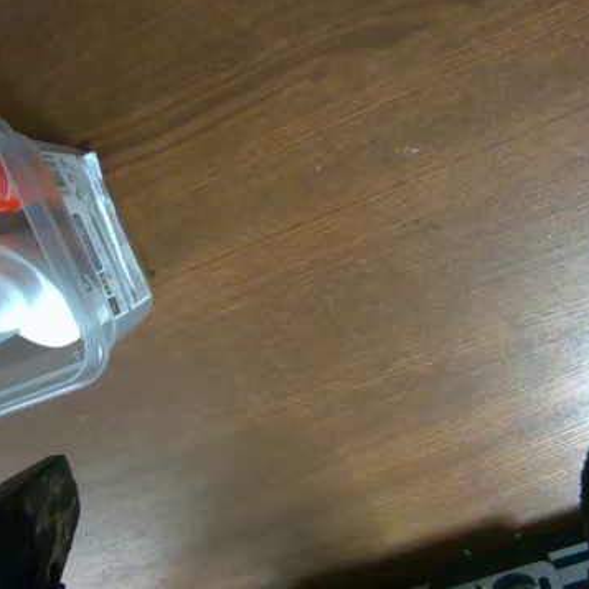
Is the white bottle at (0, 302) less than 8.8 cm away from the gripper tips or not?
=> no
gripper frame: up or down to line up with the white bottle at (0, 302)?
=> down
